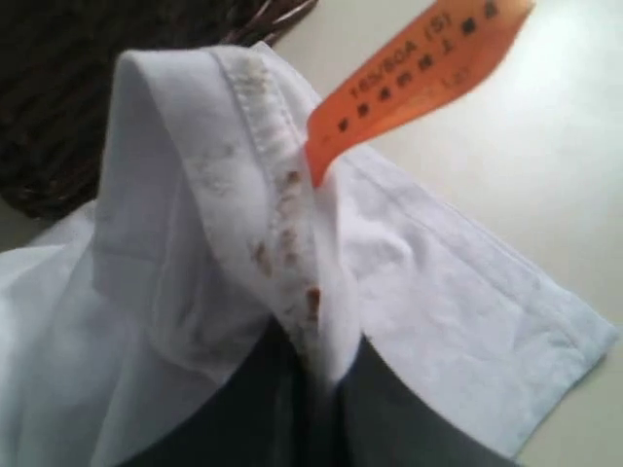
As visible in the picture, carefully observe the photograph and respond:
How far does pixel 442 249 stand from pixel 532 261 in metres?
0.05

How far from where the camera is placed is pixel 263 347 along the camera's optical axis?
0.09 m

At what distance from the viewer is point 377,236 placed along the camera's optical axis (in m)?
0.26

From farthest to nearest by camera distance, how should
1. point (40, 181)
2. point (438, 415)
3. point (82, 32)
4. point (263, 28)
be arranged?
point (263, 28) > point (40, 181) > point (82, 32) > point (438, 415)

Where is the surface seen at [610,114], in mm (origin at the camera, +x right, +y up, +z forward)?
(201, 65, 324)

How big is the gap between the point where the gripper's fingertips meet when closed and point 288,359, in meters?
0.03

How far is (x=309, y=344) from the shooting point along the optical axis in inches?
3.53

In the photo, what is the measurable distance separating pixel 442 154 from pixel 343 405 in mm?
249

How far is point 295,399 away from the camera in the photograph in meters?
0.08

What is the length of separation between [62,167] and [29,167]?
0.64 inches

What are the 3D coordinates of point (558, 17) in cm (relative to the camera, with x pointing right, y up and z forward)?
(19.4, 15.2, 37.8)

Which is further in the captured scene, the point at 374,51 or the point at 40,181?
the point at 374,51

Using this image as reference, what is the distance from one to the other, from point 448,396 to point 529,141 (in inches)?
6.96

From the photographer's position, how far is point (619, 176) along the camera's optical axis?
0.29 meters

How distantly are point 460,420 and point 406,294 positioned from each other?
6.2cm

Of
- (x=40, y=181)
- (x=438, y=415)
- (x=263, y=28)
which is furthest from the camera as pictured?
(x=263, y=28)

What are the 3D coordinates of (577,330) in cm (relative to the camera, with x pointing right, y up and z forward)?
(13.3, -5.9, 24.0)

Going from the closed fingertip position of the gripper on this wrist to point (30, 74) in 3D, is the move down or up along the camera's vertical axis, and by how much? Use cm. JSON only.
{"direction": "up", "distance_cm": 8.8}

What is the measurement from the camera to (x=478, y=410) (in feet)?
0.70

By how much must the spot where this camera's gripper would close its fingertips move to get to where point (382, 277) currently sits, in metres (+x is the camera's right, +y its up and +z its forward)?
(0.036, -0.002, 0.128)

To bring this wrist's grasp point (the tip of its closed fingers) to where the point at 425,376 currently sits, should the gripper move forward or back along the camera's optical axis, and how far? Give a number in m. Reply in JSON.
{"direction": "forward", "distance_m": 0.101}

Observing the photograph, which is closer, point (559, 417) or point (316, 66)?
point (559, 417)

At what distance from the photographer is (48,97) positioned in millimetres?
213

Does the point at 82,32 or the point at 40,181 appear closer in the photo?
the point at 82,32

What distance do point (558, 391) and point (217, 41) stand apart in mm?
259

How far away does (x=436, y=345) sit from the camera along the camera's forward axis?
230 mm

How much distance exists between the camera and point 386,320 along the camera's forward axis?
0.23 m
